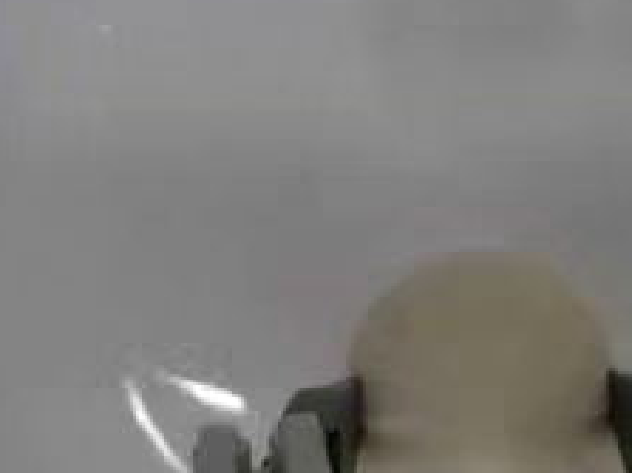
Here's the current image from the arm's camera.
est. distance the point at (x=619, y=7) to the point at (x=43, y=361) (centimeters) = 23.8
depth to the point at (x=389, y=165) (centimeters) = 33.7
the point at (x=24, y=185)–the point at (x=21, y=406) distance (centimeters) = 7.7
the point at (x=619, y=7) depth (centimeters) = 31.7
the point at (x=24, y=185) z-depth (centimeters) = 34.0
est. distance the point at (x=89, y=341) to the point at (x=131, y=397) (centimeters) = 2.5
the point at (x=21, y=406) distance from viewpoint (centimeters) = 34.6
